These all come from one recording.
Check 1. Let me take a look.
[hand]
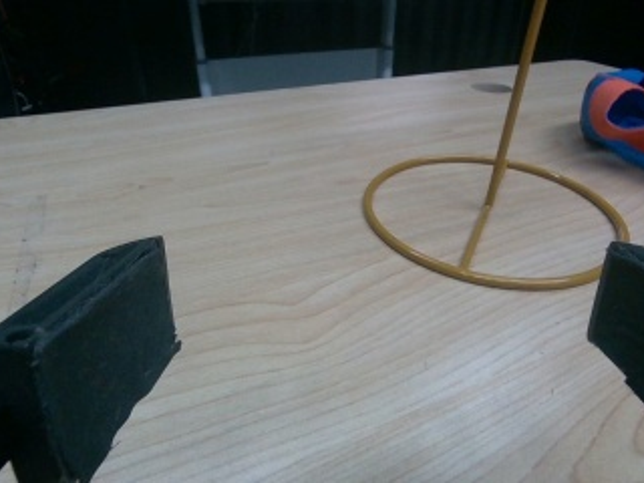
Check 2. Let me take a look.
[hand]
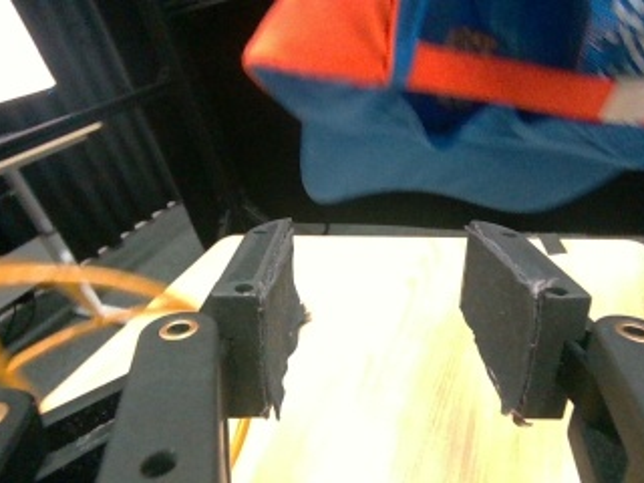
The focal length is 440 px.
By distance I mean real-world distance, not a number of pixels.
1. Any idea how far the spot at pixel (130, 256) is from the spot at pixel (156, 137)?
around 1.018 metres
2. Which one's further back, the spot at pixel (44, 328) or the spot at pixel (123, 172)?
the spot at pixel (123, 172)
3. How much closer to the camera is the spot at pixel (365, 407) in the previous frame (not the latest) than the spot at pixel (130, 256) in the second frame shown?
2.143 metres
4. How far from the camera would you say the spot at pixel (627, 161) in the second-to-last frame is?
around 0.343 metres
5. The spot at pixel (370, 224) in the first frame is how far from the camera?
around 0.263 metres
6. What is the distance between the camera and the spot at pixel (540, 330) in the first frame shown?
around 0.191 metres
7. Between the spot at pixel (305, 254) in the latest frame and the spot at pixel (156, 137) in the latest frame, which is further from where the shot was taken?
the spot at pixel (156, 137) in the latest frame
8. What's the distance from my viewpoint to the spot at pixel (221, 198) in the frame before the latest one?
around 0.298 metres
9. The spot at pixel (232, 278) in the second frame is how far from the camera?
around 0.082 metres
